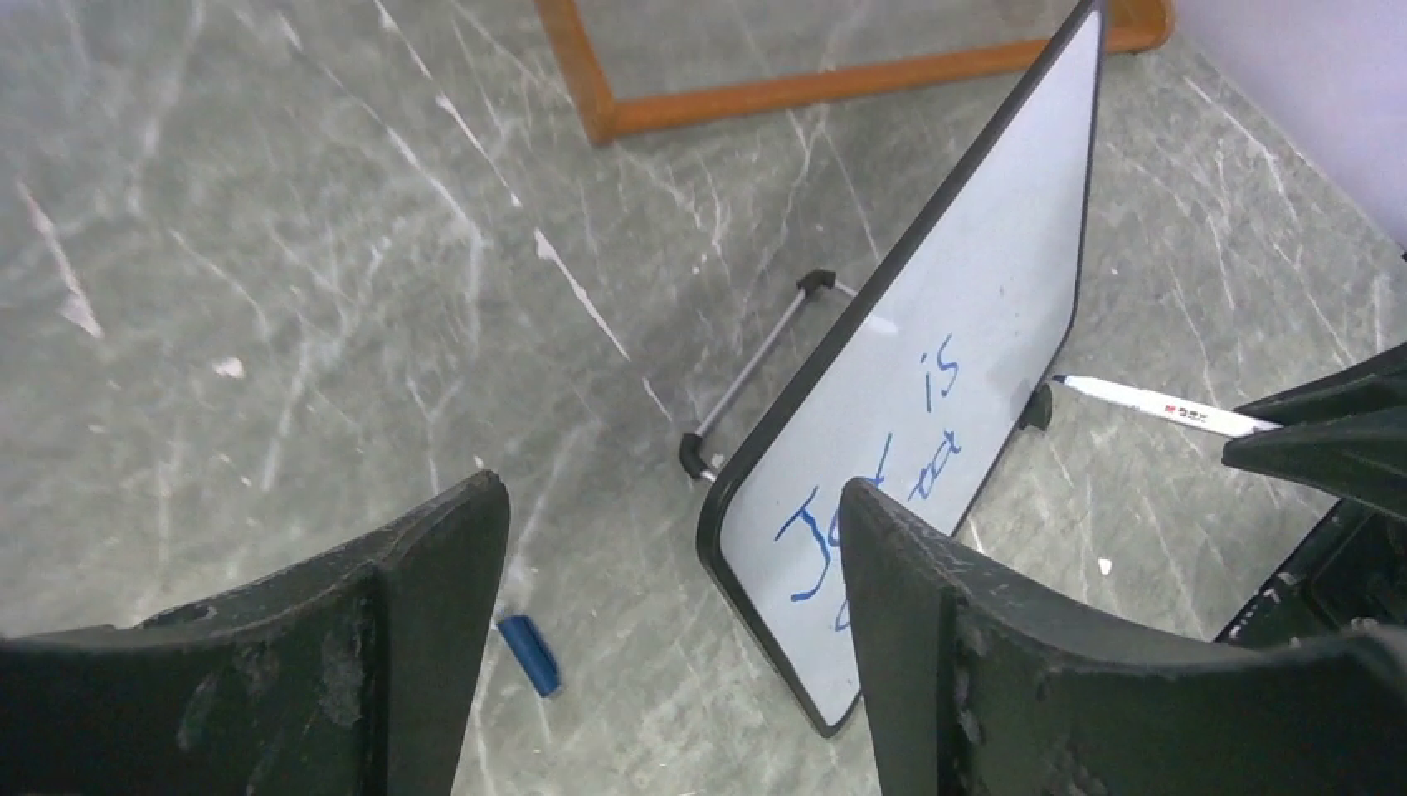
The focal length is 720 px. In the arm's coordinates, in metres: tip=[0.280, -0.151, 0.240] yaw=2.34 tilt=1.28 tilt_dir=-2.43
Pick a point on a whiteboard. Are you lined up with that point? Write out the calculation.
Whiteboard: pixel (896, 410)
Where the gripper would land if it went straight down: (599, 609)
Error right in the picture: about 0.098 m
Error up in the picture: about 0.061 m
Picture right, in the arm's axes = (cos(yaw), sin(yaw)) = (cos(2.34), sin(2.34)) = (-0.696, 0.718)
Picture up, in the arm's axes = (-sin(yaw), cos(yaw)) = (-0.718, -0.696)
Move = error right * picture right + error up * picture up = 0.098 * (-0.696, 0.718) + 0.061 * (-0.718, -0.696) = (-0.112, 0.028) m
Goal = tip + move = (0.280, -0.151) + (-0.112, 0.028) = (0.168, -0.123) m
Distance to move = sqrt((-0.112)^2 + 0.028^2) = 0.115 m
Lined up (within 0.02 m)? 0.115 >= 0.02, so no
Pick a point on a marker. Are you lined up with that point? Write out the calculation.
Marker: pixel (1185, 413)
Where the gripper would land if it went straight down: (599, 609)
Error right in the picture: about 0.217 m
Error up in the picture: about 0.066 m
Picture right, in the arm's axes = (cos(yaw), sin(yaw)) = (cos(2.34), sin(2.34)) = (-0.696, 0.718)
Picture up, in the arm's axes = (-sin(yaw), cos(yaw)) = (-0.718, -0.696)
Move = error right * picture right + error up * picture up = 0.217 * (-0.696, 0.718) + 0.066 * (-0.718, -0.696) = (-0.198, 0.110) m
Goal = tip + move = (0.280, -0.151) + (-0.198, 0.110) = (0.082, -0.041) m
Distance to move = sqrt((-0.198)^2 + 0.110^2) = 0.227 m
Lined up (within 0.02 m)? 0.227 >= 0.02, so no
